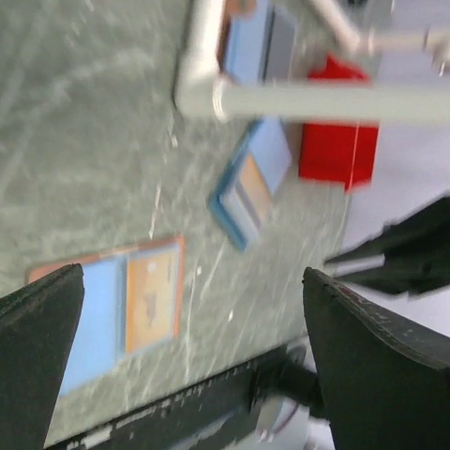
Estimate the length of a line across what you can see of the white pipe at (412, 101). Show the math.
Physical span ≈ 2.3 cm
Edges: (411, 124), (413, 86)
Span in the image = √((413 − 411)² + (124 − 86)²) = 38 px
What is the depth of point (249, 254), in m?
0.519
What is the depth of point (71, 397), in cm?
32.0
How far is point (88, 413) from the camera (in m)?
0.339
